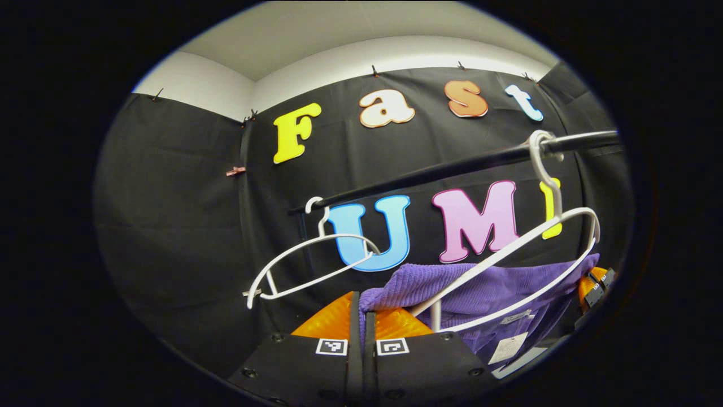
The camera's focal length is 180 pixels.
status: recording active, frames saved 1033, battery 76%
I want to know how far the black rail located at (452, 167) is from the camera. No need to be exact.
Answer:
16 centimeters
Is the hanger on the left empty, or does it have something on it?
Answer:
The hanger on the left is empty.
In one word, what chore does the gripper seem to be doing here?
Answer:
Hanging
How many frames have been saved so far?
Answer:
So far, 1033 frames have been saved.
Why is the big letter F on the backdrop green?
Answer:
It's actually yellow.
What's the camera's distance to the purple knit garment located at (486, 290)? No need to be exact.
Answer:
13 centimeters
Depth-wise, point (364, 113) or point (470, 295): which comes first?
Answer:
Point (470, 295)
